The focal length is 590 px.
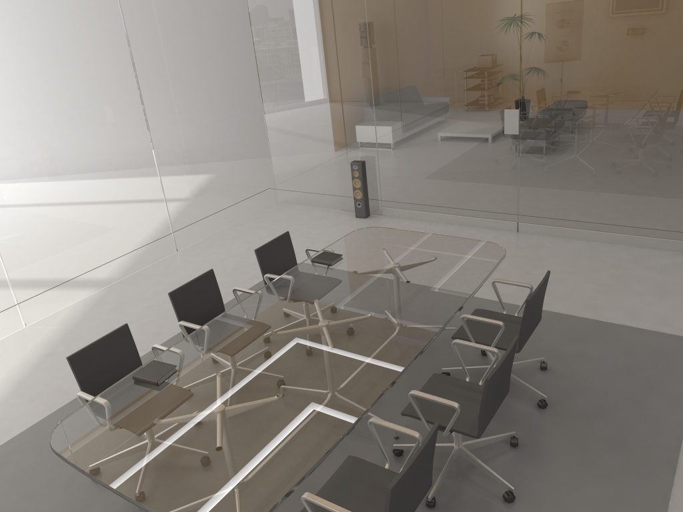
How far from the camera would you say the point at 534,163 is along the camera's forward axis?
6049 mm

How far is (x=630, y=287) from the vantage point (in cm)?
508

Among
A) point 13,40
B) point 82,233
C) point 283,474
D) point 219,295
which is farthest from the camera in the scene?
point 82,233

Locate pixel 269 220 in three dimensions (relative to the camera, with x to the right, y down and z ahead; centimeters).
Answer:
(-93, -46, 766)

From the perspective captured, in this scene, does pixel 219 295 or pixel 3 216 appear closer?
pixel 219 295

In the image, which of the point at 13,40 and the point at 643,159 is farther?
the point at 643,159

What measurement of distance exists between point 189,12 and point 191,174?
1800 mm

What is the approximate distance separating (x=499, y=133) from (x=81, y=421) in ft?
15.8

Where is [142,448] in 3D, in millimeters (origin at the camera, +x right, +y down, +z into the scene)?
(-911, 880, 2706)

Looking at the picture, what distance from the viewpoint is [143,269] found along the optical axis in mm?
6569

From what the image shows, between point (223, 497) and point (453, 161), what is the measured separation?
4938mm

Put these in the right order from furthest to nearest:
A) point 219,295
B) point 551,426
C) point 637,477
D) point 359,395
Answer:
1. point 219,295
2. point 551,426
3. point 637,477
4. point 359,395

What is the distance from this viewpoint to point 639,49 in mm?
5150

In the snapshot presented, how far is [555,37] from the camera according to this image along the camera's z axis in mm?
5485

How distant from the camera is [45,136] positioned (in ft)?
17.9

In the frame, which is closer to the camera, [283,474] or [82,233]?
[283,474]

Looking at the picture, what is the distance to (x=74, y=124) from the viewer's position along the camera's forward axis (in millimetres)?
5680

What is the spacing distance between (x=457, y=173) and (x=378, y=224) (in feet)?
3.74

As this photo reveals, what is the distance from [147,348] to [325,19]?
13.7ft

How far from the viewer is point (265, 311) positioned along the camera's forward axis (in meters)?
3.81

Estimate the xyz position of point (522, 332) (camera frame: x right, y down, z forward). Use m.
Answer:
(1.09, 0.46, 3.55)

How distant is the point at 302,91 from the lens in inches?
289

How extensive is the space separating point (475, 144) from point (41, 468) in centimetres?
492
